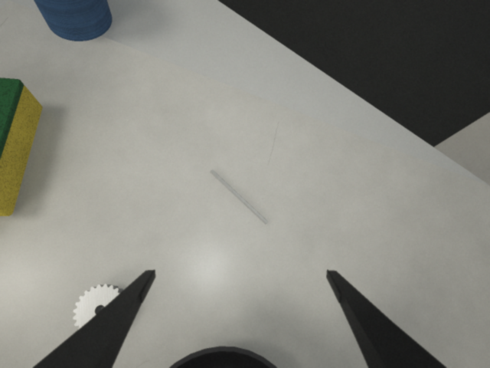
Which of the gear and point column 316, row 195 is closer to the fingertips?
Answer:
The gear
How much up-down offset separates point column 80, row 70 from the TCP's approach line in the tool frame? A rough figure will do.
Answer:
Up 11 cm
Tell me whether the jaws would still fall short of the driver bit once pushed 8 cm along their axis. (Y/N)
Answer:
Y
